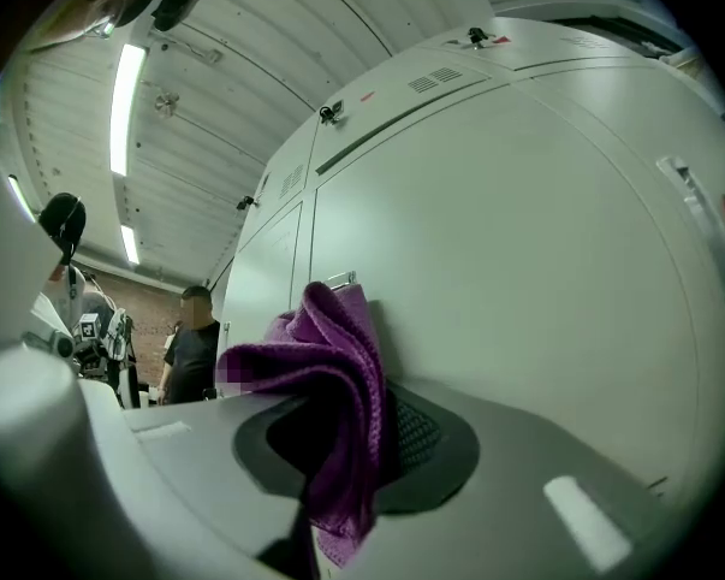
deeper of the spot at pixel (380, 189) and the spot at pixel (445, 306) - The spot at pixel (380, 189).
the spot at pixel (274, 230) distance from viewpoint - 27.8 cm.
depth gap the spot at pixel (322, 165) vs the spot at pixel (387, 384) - 13.4 cm.
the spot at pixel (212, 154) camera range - 123.1 cm.
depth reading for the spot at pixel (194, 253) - 262.2 cm.
